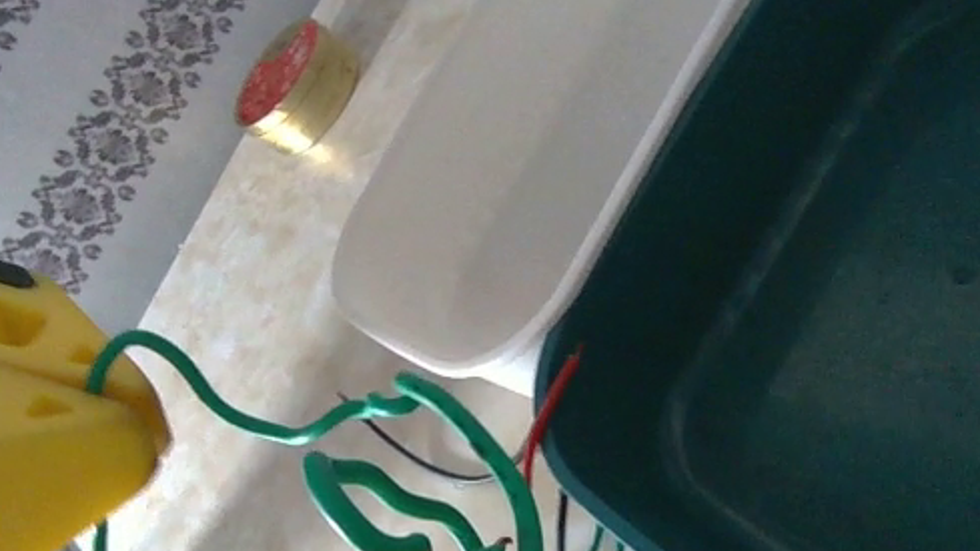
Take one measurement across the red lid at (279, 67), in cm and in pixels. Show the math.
Real size ~ 9.0 cm
Edge pixels: (241, 120), (312, 23)
Size in pixels = sqrt((312 - 241)**2 + (120 - 23)**2) = 120 px
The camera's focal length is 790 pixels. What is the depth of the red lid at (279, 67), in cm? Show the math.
Depth = focal length * real size / size in pixels = 790 * 9.0 / 120 = 59.2 cm
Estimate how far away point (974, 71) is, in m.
0.271
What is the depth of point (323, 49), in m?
0.566
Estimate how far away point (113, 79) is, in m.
0.669
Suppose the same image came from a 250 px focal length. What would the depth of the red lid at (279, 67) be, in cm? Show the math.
Depth = focal length * real size / size in pixels = 250 * 9.0 / 120 = 18.8 cm
